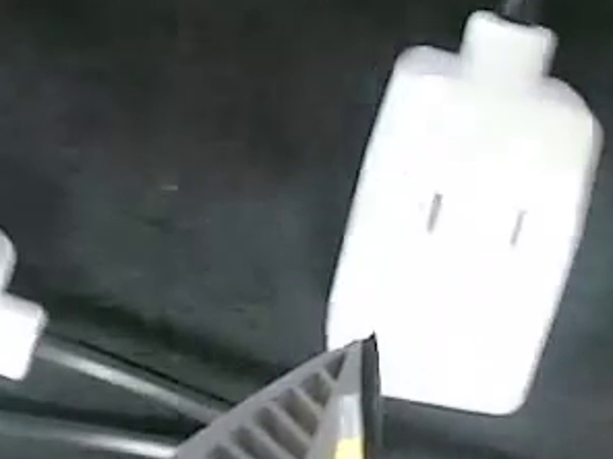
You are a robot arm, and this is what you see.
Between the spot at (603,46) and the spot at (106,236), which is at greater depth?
The spot at (106,236).

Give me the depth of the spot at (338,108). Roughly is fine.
Roughly 6 inches.

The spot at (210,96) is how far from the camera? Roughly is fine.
Roughly 6 inches.

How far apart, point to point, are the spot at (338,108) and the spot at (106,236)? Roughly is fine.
Roughly 2 inches.

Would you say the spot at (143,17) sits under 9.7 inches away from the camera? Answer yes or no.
Yes.

